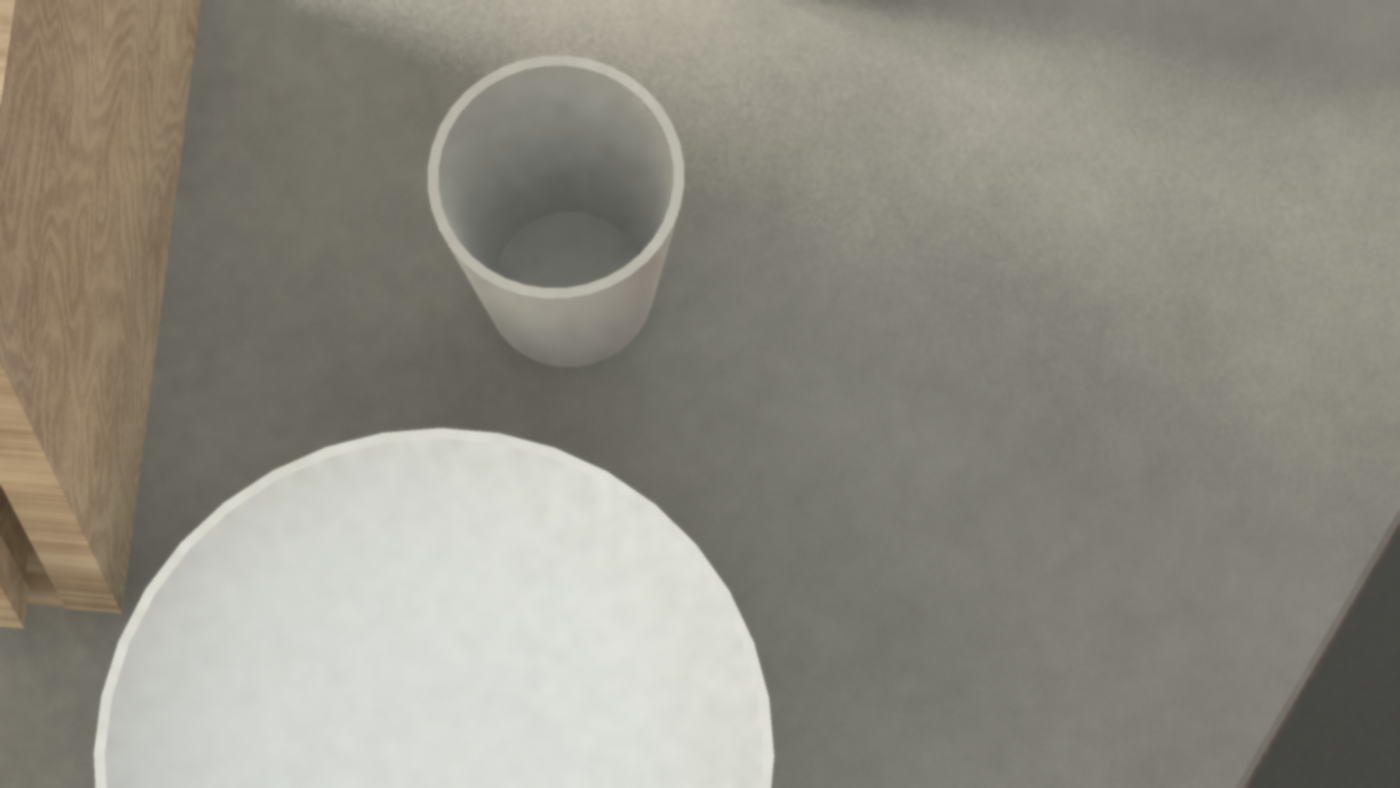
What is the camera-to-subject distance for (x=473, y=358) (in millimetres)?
1591

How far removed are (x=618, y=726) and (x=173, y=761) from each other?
0.428 feet

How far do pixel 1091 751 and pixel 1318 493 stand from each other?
4.12 inches

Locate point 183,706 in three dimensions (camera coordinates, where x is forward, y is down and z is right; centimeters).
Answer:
(152.8, 9.0, -14.9)

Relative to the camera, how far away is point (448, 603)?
1557mm

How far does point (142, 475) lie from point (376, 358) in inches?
3.09

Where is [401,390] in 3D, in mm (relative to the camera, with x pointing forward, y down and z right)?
(1588, -1, -90)

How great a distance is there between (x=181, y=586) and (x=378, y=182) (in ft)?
0.531

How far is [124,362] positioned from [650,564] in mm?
164

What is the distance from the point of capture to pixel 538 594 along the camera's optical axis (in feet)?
5.090

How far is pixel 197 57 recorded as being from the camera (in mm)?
1620

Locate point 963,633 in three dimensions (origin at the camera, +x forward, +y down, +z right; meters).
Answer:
(1.564, 0.071, 0.078)

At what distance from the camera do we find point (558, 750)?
1552mm

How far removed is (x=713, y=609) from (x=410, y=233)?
17.2 cm

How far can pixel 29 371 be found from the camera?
1.370 meters

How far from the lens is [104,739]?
1.485m

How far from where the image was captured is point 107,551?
5.022 ft

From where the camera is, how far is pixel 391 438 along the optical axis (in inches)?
59.40
